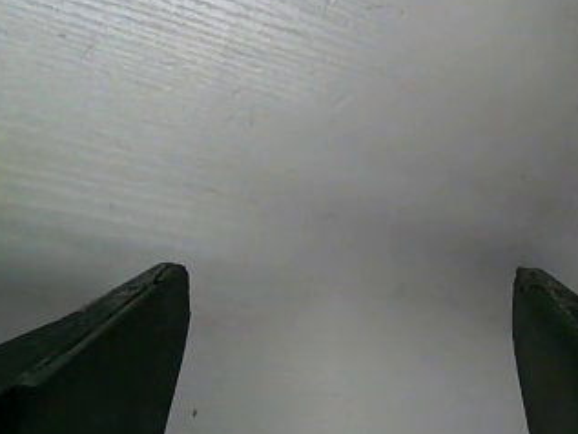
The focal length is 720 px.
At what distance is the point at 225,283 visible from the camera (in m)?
0.27

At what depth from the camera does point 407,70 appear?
28.4 centimetres

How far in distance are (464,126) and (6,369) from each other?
239mm

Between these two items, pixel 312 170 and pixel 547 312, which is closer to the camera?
pixel 547 312

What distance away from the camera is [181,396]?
273 millimetres

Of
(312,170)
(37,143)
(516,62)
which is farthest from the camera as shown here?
(516,62)

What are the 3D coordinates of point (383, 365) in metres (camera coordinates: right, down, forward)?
(0.041, 0.063, 0.305)

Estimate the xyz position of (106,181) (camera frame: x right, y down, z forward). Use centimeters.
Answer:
(-6.1, -1.2, 25.0)

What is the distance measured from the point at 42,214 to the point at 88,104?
3.9 cm

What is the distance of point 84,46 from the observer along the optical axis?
0.786ft

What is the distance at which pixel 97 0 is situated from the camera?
0.24 meters

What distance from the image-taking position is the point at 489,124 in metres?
0.30

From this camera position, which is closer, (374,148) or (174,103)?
(174,103)

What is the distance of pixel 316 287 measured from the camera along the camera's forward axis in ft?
0.94

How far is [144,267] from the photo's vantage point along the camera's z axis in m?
0.26

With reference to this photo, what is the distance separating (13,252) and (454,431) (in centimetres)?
20.4

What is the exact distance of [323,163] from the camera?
10.94 inches

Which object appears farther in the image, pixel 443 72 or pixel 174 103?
pixel 443 72

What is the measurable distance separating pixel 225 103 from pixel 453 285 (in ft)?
0.42

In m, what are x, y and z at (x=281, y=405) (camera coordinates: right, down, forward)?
(-0.002, 0.075, 0.290)

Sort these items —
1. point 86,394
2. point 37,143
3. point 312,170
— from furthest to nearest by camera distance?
1. point 312,170
2. point 37,143
3. point 86,394

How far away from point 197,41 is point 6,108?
65 millimetres

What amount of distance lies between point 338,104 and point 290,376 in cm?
10.9
